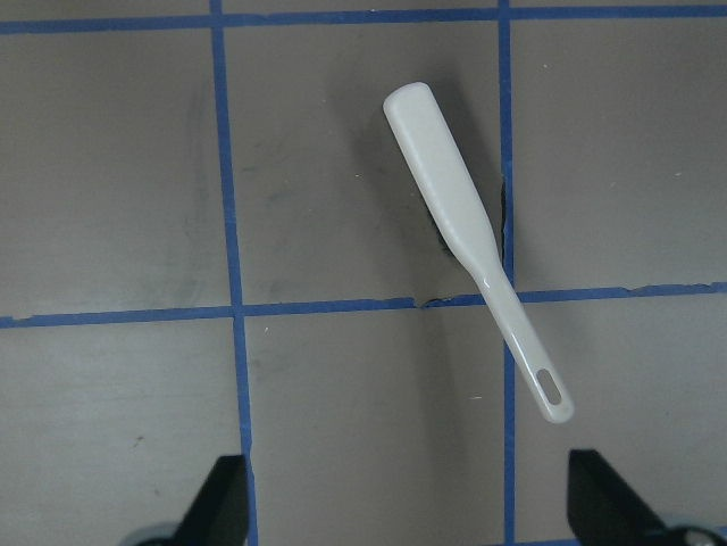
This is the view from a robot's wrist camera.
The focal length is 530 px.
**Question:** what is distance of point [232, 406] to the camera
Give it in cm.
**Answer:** 46.5 centimetres.

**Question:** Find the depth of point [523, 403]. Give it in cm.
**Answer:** 47.9 centimetres.

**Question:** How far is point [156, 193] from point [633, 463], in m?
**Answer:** 0.495 metres.

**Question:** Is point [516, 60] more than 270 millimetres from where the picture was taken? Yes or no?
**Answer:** Yes.

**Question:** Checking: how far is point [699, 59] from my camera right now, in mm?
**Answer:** 449 millimetres.

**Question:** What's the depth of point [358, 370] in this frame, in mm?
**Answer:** 467 millimetres.

